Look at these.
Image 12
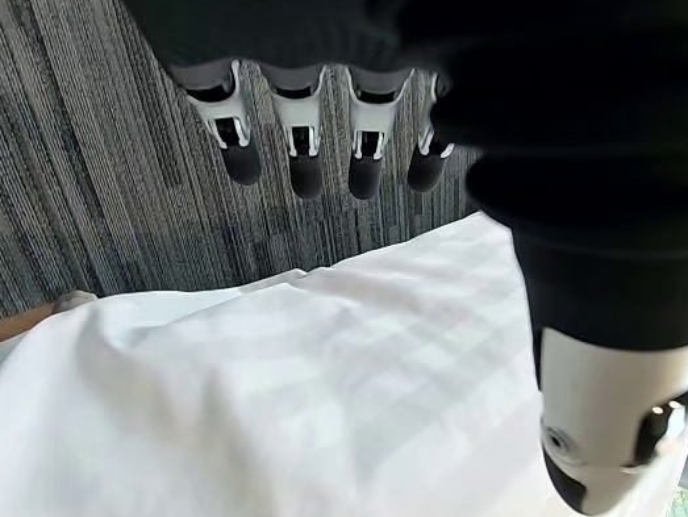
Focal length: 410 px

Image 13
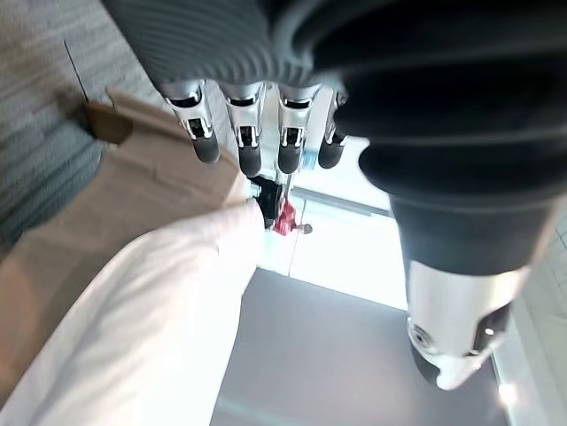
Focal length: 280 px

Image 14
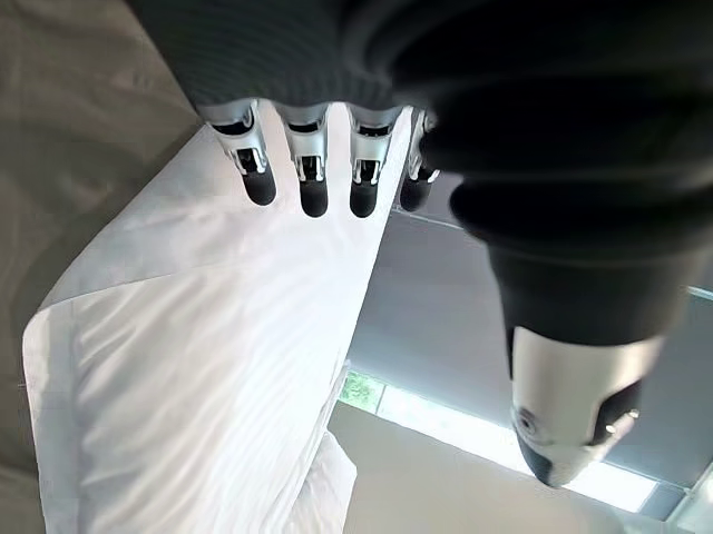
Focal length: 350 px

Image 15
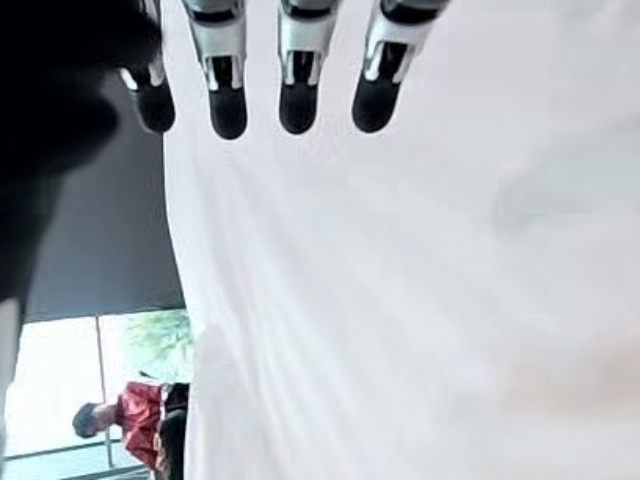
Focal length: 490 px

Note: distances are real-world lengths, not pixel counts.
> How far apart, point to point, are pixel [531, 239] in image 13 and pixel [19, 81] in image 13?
Roughly 929 millimeters.
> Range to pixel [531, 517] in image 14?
About 1591 millimeters.
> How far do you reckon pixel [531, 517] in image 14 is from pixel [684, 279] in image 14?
It's about 2004 millimeters.
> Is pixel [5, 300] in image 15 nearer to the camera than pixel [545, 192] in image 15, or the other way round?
Pixel [5, 300] in image 15 is closest.
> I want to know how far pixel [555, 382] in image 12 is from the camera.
Close to 68 millimeters.
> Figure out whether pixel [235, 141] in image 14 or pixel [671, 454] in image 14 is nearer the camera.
Looks like pixel [235, 141] in image 14.
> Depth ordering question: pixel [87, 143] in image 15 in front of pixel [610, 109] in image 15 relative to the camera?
Yes.
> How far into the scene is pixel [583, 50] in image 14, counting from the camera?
I'd estimate 42 millimeters.
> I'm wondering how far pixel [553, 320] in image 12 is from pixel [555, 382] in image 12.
12 millimeters or so.
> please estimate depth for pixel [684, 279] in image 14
I'd estimate 54 millimeters.
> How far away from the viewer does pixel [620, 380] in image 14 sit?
Depth: 63 millimeters.
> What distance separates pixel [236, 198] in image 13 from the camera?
747 millimeters, roughly.
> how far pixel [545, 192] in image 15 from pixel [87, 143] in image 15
Straight line: 99 millimeters.
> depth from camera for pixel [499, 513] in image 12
Looks like 223 millimeters.
